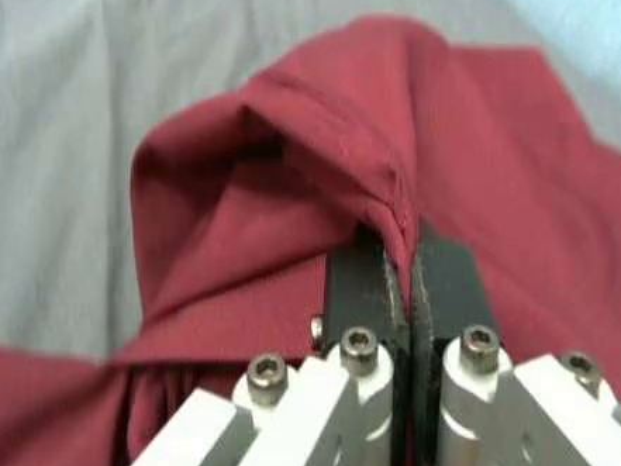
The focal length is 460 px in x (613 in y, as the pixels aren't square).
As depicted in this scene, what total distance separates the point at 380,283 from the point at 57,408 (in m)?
0.115

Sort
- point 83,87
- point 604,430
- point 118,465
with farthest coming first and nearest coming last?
point 83,87 → point 118,465 → point 604,430

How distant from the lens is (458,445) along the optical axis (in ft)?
0.290

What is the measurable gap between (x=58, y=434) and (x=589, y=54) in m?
0.406

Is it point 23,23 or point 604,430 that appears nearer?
point 604,430

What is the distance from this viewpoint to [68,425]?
0.506ft

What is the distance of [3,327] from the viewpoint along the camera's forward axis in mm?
178

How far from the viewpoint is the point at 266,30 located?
271 millimetres

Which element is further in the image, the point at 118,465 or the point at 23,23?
the point at 23,23

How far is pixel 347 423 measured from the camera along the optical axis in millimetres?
79

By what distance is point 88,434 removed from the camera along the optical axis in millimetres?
152

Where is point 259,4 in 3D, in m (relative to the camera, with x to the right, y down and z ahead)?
(-0.030, -0.103, 0.279)

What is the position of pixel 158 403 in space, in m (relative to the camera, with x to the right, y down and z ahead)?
(-0.050, 0.042, 0.154)

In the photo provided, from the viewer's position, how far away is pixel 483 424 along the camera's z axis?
8.4cm

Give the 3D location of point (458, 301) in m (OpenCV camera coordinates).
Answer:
(0.033, 0.012, 0.099)

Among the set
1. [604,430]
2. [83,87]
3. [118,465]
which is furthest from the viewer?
[83,87]

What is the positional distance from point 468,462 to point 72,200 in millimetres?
176

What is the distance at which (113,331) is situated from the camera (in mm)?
182

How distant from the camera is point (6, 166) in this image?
0.201 m

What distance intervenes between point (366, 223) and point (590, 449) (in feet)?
0.240

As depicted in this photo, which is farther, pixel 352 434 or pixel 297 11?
pixel 297 11
